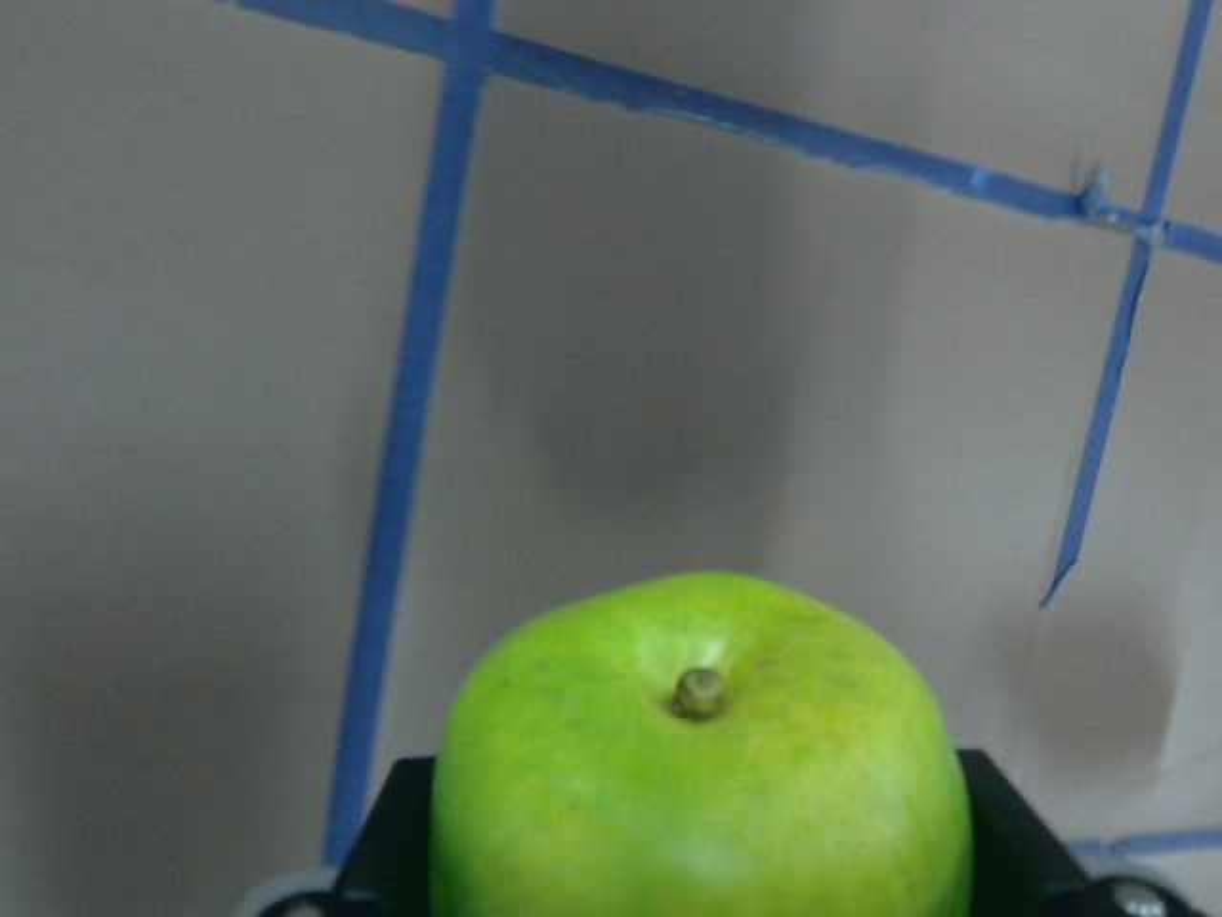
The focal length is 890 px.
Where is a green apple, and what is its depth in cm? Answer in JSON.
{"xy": [694, 744], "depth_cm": 13.0}
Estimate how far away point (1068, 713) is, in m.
0.33
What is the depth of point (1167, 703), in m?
0.34
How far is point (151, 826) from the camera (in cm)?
22.5
